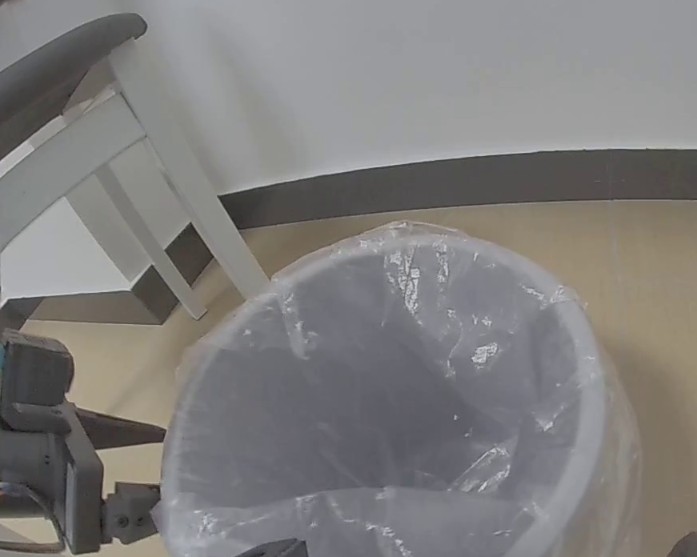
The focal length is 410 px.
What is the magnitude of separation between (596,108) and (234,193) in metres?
0.73

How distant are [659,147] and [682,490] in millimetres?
506

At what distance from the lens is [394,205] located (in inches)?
31.01

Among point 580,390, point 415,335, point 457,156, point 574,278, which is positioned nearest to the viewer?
point 580,390

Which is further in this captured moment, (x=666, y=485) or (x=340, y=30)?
(x=340, y=30)

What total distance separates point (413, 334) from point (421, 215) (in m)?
0.52

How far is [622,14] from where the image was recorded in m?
0.42

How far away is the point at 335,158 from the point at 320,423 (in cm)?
58.5

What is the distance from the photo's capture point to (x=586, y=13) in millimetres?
445

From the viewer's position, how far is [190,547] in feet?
0.54

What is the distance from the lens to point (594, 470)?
11.9 centimetres

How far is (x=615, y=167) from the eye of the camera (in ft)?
1.82

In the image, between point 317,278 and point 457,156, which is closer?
point 317,278

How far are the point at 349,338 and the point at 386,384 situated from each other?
0.05 m

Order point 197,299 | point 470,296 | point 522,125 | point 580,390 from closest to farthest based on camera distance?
point 580,390
point 470,296
point 522,125
point 197,299

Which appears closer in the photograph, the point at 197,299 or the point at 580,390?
the point at 580,390

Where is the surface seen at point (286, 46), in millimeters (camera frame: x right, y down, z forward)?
(-118, -374, 666)

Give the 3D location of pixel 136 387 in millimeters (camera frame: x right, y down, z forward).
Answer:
(-382, 176, 717)

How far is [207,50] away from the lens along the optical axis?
72.4cm

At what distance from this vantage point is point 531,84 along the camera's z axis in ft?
1.78

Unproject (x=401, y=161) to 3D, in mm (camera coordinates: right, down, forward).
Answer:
(86, -206, 727)

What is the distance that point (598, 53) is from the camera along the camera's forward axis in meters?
0.47

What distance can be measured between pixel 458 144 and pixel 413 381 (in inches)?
19.38
